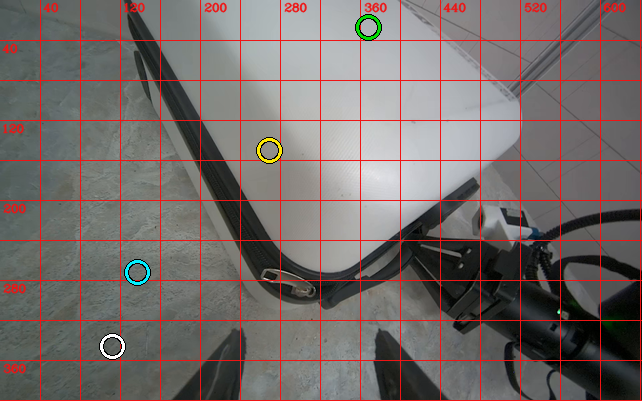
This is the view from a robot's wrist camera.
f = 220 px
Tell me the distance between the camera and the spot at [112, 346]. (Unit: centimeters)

18.8 centimeters

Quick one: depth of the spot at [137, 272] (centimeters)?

22.3 centimeters

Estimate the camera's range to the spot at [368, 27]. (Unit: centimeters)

16.7 centimeters

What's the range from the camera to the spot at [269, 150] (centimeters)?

11.2 centimeters

